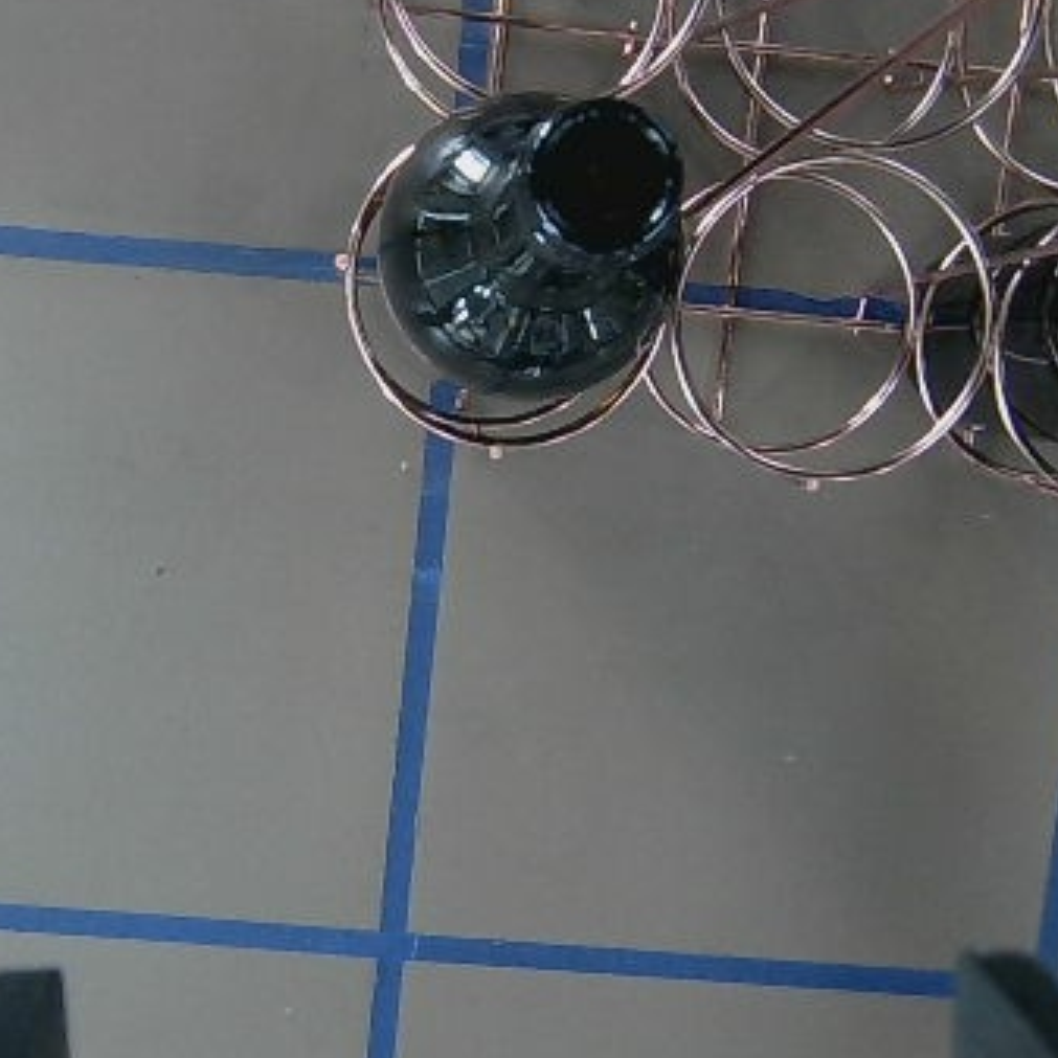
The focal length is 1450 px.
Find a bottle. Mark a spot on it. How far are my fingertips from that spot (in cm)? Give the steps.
Where the fingertips would meet: at (503, 991), depth ≈ 16.0 cm
Bottle: at (529, 218), depth ≈ 24.6 cm
Forward = object depth - fingertip depth = 24.6 - 16.0 = 8.6 cm
Right of the fingertips ≈ 1.0 cm
Down from the fingertips ≈ -9.9 cm
Straight-line distance = √(forward² + right² + down²) = √(8.6² + 1.0² + (-9.9)²) = 13.2 cm
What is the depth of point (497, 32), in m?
0.49
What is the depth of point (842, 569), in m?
0.51
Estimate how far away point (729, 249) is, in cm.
49.5
